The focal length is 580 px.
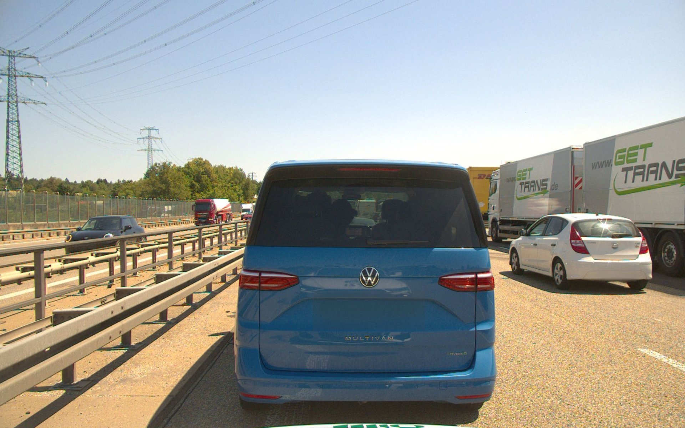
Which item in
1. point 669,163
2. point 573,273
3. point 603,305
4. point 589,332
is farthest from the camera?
point 669,163

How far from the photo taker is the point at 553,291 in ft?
36.4

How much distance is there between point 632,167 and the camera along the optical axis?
1578 cm

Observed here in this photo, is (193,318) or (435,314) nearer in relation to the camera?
(435,314)

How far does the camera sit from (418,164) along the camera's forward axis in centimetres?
379

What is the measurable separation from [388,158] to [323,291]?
119 centimetres

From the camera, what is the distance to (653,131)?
48.4ft

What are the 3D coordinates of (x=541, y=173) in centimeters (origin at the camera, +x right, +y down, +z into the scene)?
(756, -137, 2254)

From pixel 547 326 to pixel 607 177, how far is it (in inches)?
431

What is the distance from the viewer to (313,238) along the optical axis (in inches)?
150

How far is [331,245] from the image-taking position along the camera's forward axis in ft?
12.6

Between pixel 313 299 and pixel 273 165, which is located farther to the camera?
pixel 273 165

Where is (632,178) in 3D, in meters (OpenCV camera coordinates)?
(7.78, -0.85, 15.77)

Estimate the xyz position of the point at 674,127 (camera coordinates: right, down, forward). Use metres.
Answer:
(7.85, -1.90, 13.87)

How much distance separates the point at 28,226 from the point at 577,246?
145 feet

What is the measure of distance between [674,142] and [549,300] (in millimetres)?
6610

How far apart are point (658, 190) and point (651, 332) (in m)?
8.37

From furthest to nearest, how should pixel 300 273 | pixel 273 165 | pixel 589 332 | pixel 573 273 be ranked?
pixel 573 273 > pixel 589 332 > pixel 273 165 > pixel 300 273

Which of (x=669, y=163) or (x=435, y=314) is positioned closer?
(x=435, y=314)

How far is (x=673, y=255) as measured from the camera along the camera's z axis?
14.2 meters

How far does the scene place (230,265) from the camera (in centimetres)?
997

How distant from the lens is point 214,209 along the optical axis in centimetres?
7377

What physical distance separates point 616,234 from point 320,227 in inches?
356
